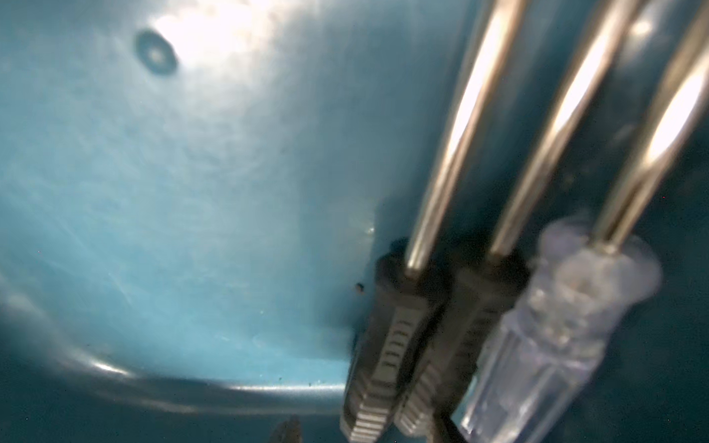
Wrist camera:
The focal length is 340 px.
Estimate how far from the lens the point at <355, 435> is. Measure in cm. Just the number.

11.5

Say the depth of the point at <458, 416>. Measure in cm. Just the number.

9.7

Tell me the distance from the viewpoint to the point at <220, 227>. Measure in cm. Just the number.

8.7

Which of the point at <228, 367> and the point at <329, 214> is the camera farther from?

point at <228, 367>

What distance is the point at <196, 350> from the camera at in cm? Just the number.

11.6

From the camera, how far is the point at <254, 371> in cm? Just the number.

12.1

